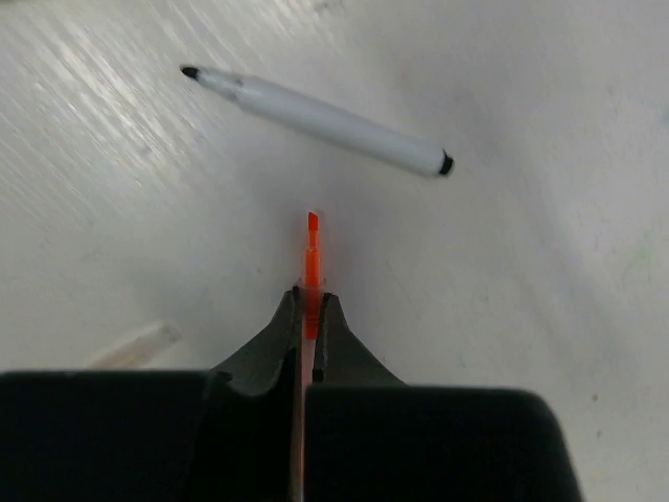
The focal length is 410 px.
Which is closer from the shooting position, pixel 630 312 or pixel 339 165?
pixel 339 165

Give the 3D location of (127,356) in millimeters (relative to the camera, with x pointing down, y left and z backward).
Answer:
(39, 79, -155)

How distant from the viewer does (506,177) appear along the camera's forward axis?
0.146 m

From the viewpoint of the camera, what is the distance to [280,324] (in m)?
0.109

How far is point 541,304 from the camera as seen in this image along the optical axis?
170mm

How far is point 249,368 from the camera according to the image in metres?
0.080

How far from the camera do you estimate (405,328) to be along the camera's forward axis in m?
0.166

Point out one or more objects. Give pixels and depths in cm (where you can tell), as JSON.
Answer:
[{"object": "orange pen", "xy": [312, 238], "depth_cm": 14.3}, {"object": "clear pen cap", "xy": [135, 345]}]

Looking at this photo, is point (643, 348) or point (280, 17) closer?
point (280, 17)

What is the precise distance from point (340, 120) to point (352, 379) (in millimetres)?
85

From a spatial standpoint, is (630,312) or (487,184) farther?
(630,312)

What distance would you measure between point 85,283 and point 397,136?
0.119 m

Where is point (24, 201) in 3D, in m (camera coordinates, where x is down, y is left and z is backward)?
(-0.017, 0.098, -0.129)

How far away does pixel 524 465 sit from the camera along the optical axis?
0.097 feet

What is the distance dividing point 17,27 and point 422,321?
16.2 centimetres

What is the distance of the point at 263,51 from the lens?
12.1cm

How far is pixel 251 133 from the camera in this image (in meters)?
0.130

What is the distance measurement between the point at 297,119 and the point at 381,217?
44mm
